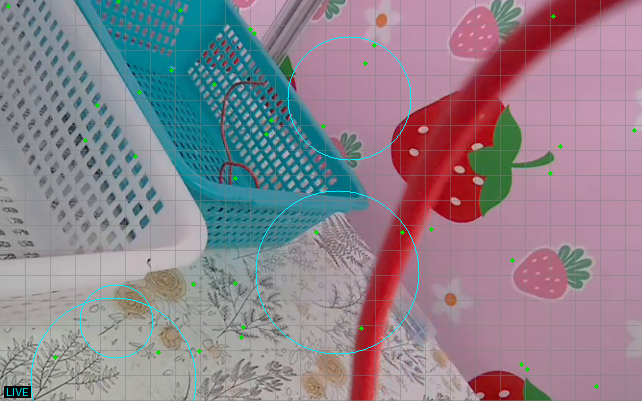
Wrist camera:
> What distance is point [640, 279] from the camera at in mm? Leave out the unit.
616
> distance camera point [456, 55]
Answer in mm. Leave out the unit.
743
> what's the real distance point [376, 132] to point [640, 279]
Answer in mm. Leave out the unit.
406
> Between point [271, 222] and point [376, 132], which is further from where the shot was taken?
point [376, 132]
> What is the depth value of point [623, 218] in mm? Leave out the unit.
628
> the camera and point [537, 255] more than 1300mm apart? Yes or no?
no
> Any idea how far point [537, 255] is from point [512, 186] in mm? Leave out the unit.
93
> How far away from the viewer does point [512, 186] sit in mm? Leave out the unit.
699
